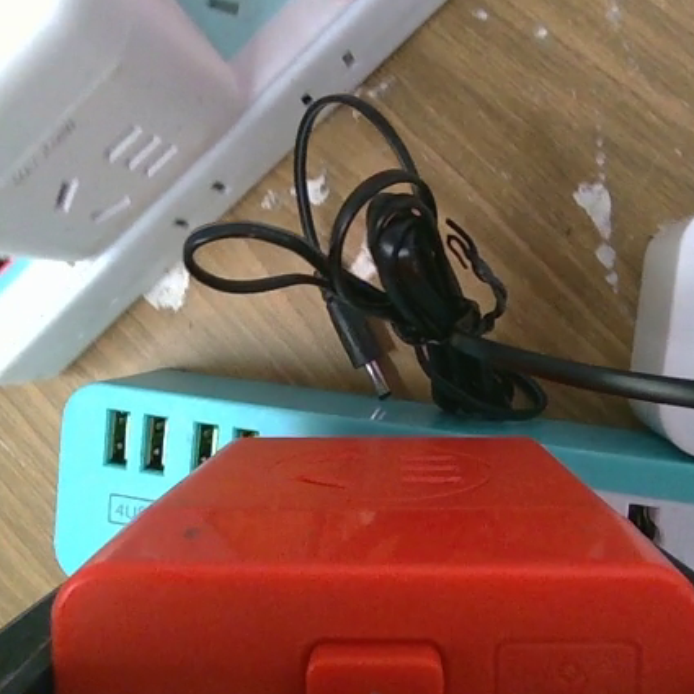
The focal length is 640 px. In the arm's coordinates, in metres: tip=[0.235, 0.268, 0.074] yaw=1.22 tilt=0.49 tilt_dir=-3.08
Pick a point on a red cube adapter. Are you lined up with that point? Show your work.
Red cube adapter: at (330, 583)
Going straight down, the gripper lands at: (378, 561)
Error right in the picture ≈ 0.004 m
Error up in the picture ≈ 0.012 m, after correcting for the viewing angle (in raw pixels, the point is below the landing spot)
Picture right, in the arm's axes = (cos(yaw), sin(yaw)) = (cos(1.22), sin(1.22)) = (0.344, 0.939)
Picture up, in the arm's axes = (-sin(yaw), cos(yaw)) = (-0.939, 0.344)
Move = error right * picture right + error up * picture up = 0.004 * (0.344, 0.939) + 0.012 * (-0.939, 0.344) = (-0.010, 0.008) m
Target = tip + move = (0.235, 0.268) + (-0.010, 0.008) = (0.225, 0.276) m
Distance to move = sqrt((-0.010)^2 + 0.008^2) = 0.013 m
Lined up (within 0.02 m)? 0.013 < 0.02, so yes
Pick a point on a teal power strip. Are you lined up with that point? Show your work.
Teal power strip: at (134, 433)
Going straight down, the gripper lands at: (378, 561)
Error right in the picture ≈ -0.064 m
Error up in the picture ≈ 0.012 m
Picture right, in the arm's axes = (cos(yaw), sin(yaw)) = (cos(1.22), sin(1.22)) = (0.344, 0.939)
Picture up, in the arm's axes = (-sin(yaw), cos(yaw)) = (-0.939, 0.344)
Move = error right * picture right + error up * picture up = -0.064 * (0.344, 0.939) + 0.012 * (-0.939, 0.344) = (-0.033, -0.056) m
Target = tip + move = (0.235, 0.268) + (-0.033, -0.056) = (0.202, 0.212) m
Distance to move = sqrt((-0.033)^2 + (-0.056)^2) = 0.065 m
Lined up (within 0.02 m)? 0.065 >= 0.02, so no
